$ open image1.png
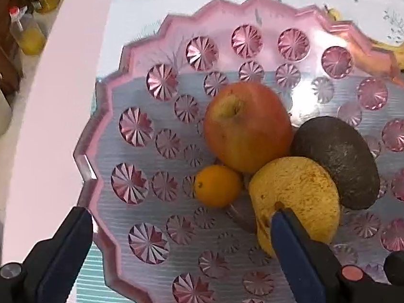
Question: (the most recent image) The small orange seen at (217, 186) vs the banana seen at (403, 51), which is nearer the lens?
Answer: Looks like the small orange.

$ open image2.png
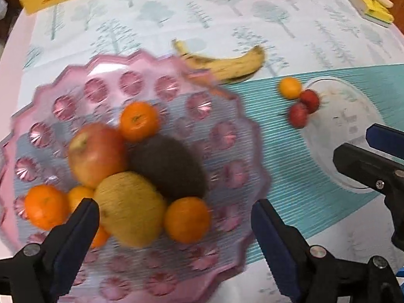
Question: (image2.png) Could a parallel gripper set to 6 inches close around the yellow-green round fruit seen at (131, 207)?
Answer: Yep

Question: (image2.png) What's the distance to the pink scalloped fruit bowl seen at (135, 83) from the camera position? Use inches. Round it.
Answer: About 11 inches from the camera.

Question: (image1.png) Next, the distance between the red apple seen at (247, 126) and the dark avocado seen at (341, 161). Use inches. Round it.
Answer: Looks like 3 inches.

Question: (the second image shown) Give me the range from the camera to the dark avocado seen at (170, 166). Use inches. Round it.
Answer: The camera is 9 inches from the dark avocado seen at (170, 166).

